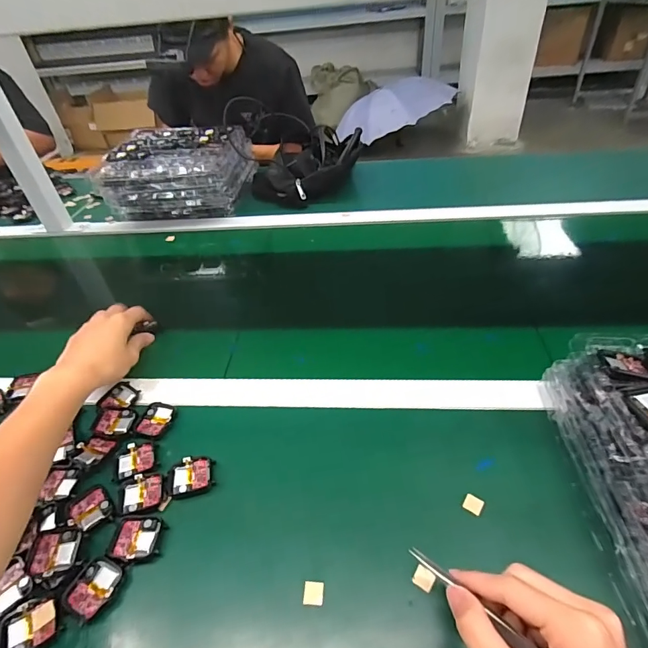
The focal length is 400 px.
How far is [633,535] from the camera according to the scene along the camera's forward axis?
30.8cm

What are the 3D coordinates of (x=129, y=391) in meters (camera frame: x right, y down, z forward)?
(-0.241, 0.083, 0.500)

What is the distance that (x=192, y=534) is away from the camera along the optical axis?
1.233 feet

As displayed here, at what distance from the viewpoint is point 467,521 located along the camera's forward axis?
364 mm

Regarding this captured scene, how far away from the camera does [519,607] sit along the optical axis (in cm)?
26.0

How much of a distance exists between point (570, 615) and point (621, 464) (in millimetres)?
149

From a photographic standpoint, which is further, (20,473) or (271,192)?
(271,192)

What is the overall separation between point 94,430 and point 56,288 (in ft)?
4.829

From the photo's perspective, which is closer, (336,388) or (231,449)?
(231,449)

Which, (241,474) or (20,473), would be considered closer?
(20,473)

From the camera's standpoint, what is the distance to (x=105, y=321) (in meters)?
0.501

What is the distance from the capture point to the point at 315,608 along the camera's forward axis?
1.069 feet

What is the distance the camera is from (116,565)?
1.164 ft

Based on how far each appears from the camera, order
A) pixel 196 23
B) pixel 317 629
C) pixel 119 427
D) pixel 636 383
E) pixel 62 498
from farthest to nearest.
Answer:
pixel 196 23, pixel 119 427, pixel 62 498, pixel 636 383, pixel 317 629

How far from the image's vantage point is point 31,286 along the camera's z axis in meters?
1.585

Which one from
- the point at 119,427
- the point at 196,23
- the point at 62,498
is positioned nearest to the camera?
the point at 62,498

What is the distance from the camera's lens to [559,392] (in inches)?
16.09

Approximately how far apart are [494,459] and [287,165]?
2.308 ft

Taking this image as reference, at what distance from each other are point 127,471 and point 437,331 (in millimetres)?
414

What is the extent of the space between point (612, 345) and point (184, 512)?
0.452 m

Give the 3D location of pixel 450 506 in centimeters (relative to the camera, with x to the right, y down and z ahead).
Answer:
(11.7, 17.0, 37.5)

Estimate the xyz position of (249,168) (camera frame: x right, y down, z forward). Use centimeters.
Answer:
(-17.6, -36.6, 95.3)

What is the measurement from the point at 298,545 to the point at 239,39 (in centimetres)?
122.6
